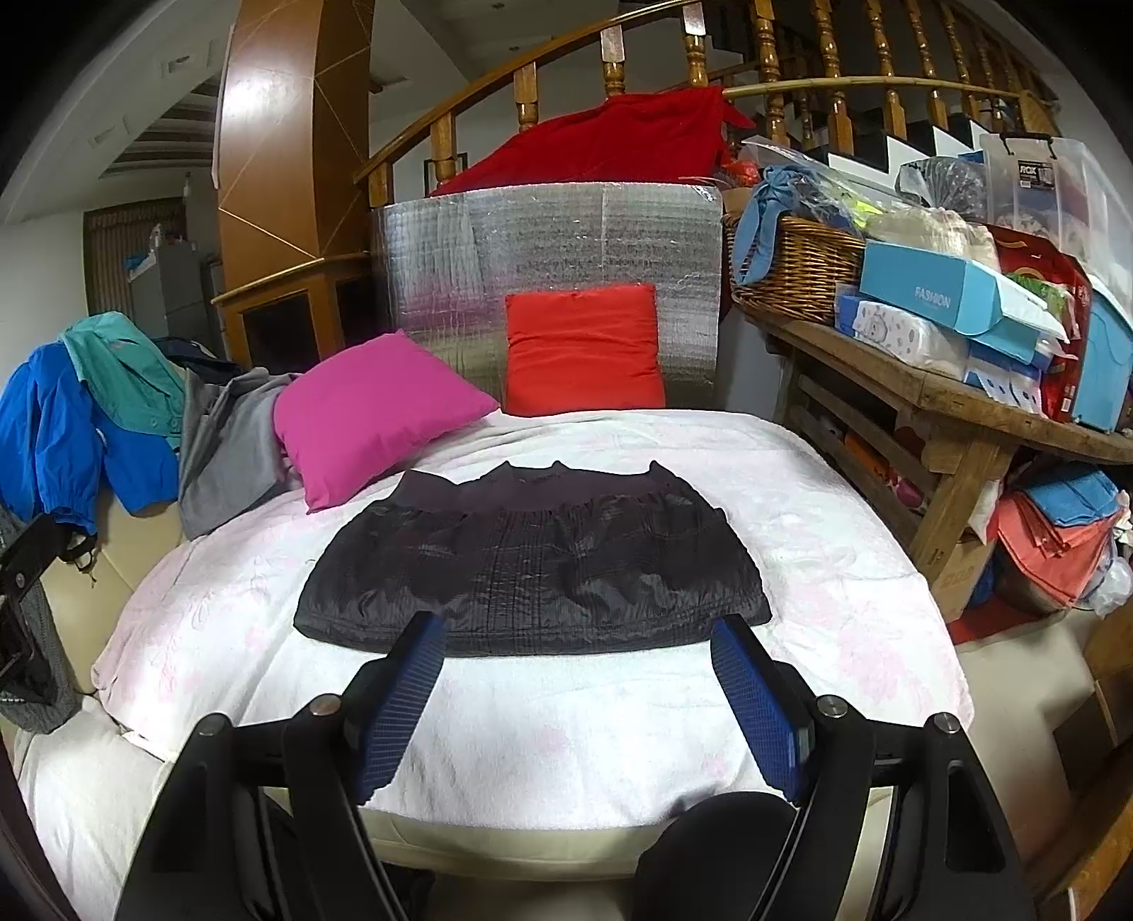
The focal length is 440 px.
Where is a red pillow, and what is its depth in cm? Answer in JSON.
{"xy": [580, 350], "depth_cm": 106.1}
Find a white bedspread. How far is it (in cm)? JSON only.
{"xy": [619, 739], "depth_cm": 34.8}
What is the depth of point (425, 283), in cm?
110.2
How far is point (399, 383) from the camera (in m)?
0.764
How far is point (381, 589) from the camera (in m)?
0.427
